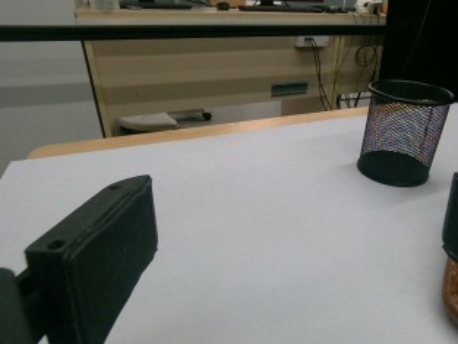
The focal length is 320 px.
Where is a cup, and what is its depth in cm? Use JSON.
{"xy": [408, 104], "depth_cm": 30.9}
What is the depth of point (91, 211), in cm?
7.2
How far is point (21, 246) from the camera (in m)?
0.25
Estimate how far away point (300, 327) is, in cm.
19.7
